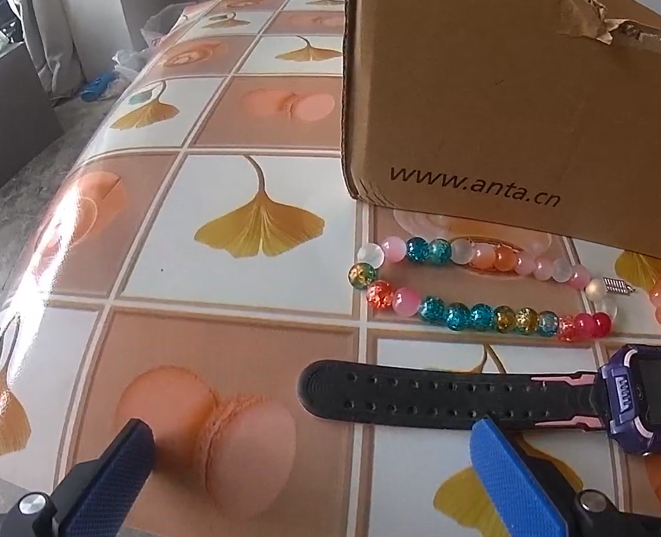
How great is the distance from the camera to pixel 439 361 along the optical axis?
12.6cm

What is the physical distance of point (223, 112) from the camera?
22.2 cm

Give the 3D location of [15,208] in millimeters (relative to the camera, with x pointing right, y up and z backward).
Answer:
(-918, 211, -876)

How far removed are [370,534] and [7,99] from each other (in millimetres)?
1388

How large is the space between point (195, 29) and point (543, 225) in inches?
14.94

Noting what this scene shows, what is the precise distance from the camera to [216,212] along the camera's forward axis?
16.7 centimetres

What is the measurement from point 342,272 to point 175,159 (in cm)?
11.4

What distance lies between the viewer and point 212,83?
249 mm

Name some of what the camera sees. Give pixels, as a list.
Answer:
- long multicolored bead strand (474, 290)

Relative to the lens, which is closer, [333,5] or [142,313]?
[142,313]

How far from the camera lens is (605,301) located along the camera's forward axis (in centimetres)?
13.7

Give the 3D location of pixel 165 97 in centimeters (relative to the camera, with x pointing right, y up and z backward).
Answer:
(-11.2, 12.2, -23.8)

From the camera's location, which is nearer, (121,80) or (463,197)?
(463,197)

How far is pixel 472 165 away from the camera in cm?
14.4

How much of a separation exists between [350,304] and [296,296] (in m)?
0.020

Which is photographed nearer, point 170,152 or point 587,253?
point 587,253

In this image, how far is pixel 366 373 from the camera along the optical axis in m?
0.121

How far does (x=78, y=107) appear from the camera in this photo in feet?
3.956
